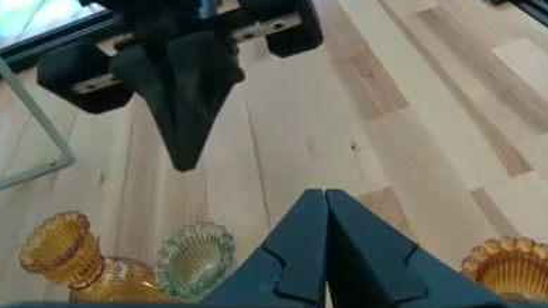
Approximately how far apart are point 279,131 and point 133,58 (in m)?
0.157

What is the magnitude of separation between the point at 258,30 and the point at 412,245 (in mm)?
236

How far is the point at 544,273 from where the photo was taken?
16.0 centimetres

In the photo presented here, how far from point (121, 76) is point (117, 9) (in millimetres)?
45

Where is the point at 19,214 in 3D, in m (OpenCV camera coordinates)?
(-0.247, 0.058, 0.449)

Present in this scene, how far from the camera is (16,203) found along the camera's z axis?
18.29 inches

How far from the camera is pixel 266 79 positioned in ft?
1.596

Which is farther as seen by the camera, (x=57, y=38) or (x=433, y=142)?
(x=57, y=38)

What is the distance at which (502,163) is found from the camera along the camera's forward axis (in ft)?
1.031

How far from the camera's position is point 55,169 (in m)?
0.485

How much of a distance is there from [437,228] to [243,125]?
21.3 cm

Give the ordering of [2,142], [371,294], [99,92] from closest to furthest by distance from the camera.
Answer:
[371,294]
[99,92]
[2,142]

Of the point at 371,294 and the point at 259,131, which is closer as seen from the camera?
the point at 371,294

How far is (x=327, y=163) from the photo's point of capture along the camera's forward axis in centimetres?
36.8

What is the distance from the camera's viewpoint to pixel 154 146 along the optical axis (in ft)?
1.512

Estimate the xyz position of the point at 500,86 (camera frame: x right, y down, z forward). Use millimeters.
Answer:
(188, -56, 369)

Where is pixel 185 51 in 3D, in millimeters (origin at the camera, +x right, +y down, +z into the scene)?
(-57, -66, 292)

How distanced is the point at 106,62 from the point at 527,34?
0.363 meters

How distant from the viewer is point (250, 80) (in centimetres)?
49.5

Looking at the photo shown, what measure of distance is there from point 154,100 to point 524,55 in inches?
12.32

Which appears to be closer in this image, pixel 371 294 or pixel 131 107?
pixel 371 294

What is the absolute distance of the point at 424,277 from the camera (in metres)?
0.065

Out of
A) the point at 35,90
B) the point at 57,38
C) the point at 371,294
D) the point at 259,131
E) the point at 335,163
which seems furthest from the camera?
the point at 57,38
